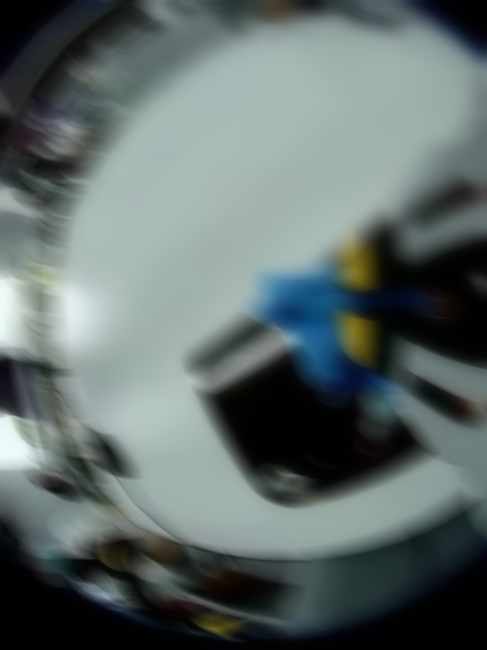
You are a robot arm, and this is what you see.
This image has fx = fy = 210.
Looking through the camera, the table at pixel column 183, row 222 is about 20.4 cm away.
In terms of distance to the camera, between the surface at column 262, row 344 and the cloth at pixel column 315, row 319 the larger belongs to the surface at column 262, row 344.
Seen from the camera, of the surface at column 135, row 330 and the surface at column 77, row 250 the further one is the surface at column 77, row 250.
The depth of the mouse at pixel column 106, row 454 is 24.2 cm.
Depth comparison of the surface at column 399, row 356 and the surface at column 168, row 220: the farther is the surface at column 168, row 220.
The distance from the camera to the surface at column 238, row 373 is 15.9 cm.
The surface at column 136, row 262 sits 23.8 cm from the camera.
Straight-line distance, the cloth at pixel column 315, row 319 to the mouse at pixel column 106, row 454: 38.4 cm.
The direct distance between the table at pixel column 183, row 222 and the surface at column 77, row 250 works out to 39.3 cm.
